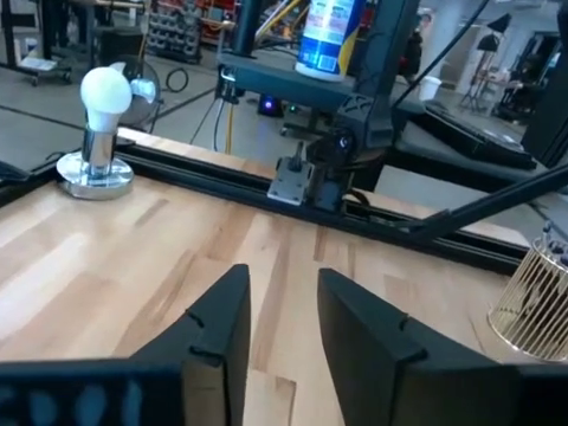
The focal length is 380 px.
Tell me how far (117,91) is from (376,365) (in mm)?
460

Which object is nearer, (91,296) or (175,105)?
(91,296)

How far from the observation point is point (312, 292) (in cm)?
41.4

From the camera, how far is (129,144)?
1.957 ft

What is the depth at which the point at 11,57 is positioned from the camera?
3.376 meters

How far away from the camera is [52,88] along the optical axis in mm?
3509

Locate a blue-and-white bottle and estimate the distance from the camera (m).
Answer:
(335, 33), 0.759 m

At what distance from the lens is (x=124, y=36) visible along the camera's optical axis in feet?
11.198

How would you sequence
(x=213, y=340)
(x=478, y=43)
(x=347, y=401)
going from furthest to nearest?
(x=478, y=43) > (x=347, y=401) > (x=213, y=340)

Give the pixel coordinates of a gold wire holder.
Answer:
(553, 309)

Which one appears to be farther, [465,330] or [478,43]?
[478,43]

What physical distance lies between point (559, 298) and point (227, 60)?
72.7 centimetres

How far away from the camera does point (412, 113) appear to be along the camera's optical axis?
2.654ft

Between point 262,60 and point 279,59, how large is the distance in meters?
0.063

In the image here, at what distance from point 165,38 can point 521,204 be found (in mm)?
5070

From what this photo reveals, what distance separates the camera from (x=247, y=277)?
0.097 metres

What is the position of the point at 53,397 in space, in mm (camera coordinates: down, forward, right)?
(18, 34, -22)

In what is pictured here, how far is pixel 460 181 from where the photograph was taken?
0.822 meters

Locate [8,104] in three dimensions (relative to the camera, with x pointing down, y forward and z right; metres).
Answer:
(-0.875, 2.906, -2.218)
